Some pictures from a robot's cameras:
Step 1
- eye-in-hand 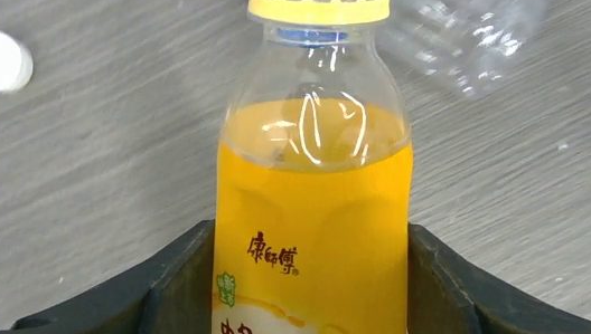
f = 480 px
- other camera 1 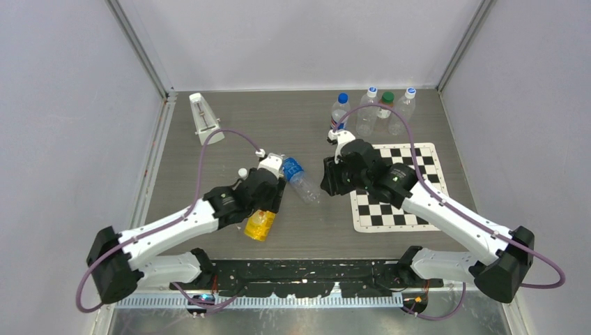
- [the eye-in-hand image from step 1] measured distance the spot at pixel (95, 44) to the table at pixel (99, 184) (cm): 8.0
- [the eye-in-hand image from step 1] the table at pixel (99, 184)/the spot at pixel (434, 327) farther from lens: table at pixel (99, 184)
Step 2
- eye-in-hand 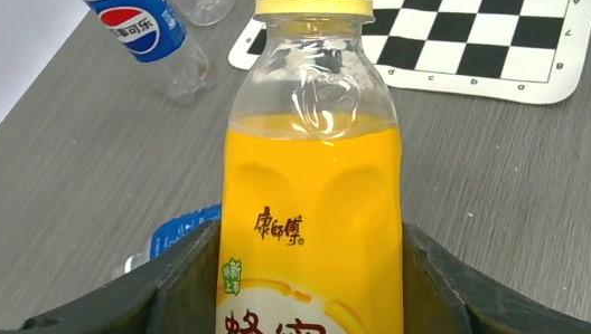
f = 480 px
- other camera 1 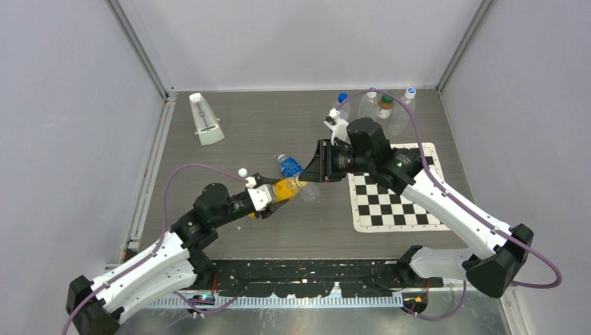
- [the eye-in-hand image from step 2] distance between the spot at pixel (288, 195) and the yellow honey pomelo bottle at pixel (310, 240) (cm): 1.2
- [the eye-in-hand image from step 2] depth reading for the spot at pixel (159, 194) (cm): 46.3
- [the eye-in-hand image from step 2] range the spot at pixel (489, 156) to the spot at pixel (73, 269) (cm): 37.9
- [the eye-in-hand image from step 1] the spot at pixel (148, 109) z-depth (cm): 27.8
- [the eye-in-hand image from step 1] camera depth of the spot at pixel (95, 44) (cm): 27.8
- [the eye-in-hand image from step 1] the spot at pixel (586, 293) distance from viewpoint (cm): 27.4
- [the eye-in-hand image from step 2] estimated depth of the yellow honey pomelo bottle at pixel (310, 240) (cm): 11.3
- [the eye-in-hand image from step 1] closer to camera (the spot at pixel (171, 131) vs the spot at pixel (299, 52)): spot at pixel (299, 52)
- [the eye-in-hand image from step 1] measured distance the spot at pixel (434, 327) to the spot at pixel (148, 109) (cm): 22.0
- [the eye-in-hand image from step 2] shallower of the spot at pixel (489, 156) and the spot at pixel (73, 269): spot at pixel (489, 156)
